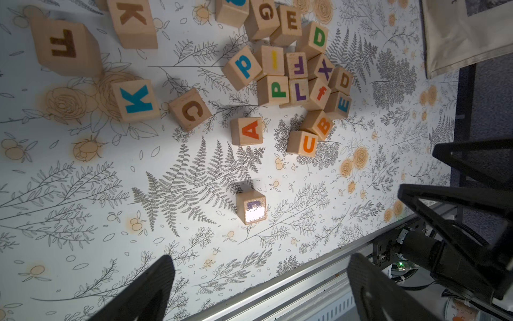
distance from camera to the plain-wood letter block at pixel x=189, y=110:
17.5 cm
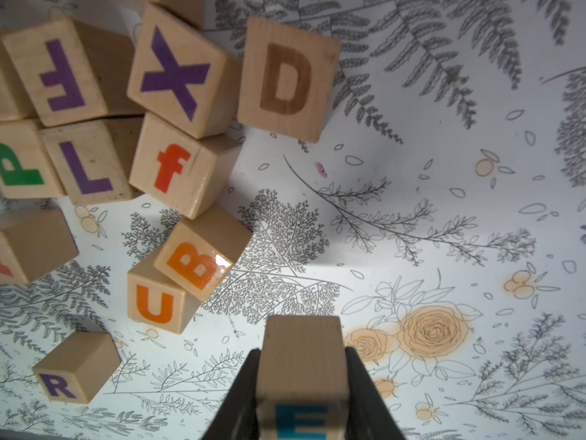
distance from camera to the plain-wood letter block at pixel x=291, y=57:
7.7 cm
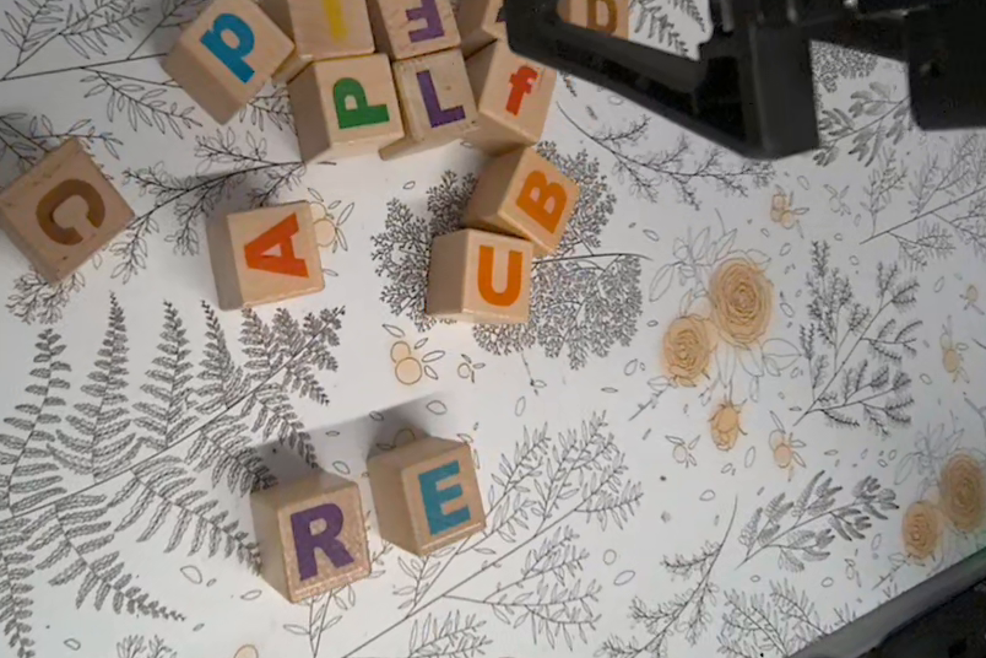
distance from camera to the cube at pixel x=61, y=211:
24.4 cm
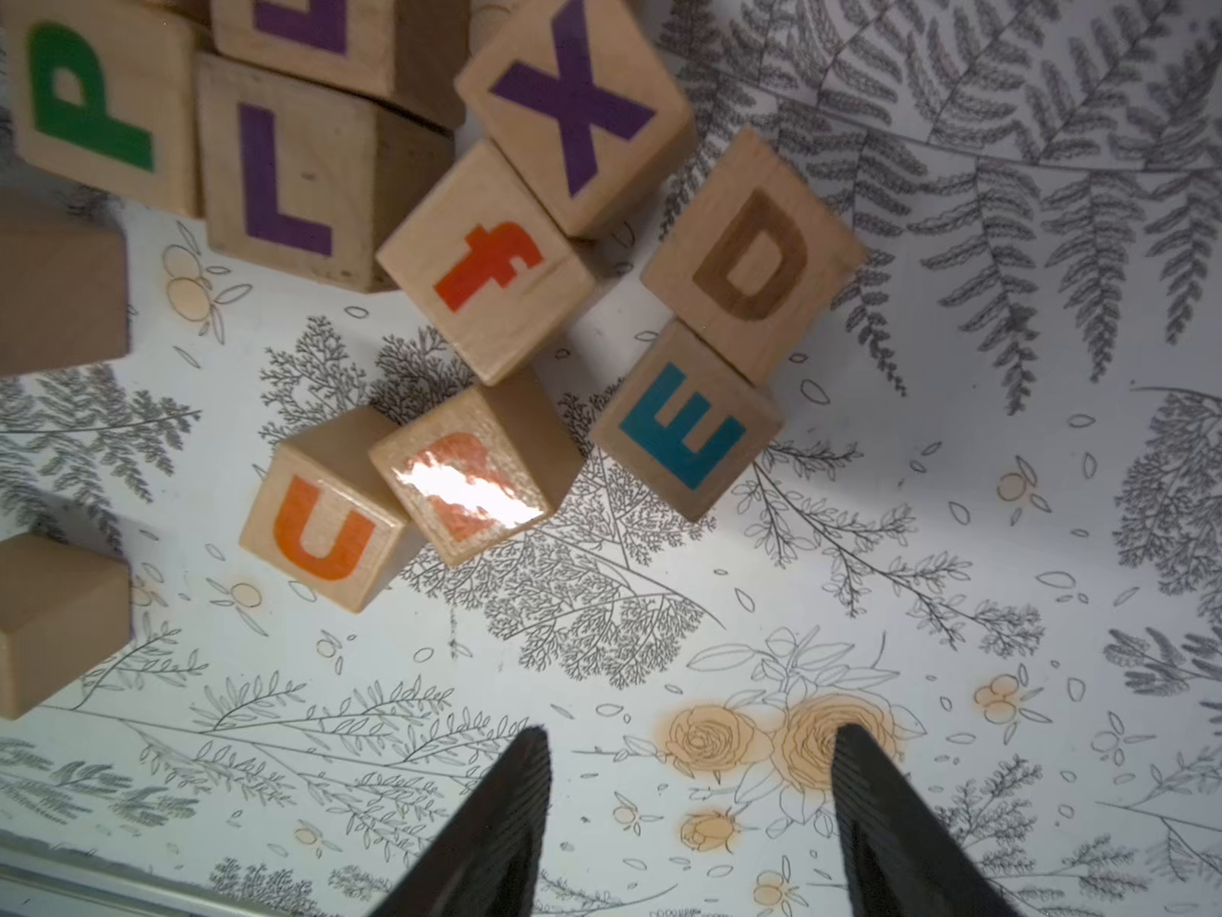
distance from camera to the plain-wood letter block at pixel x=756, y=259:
9.1 cm
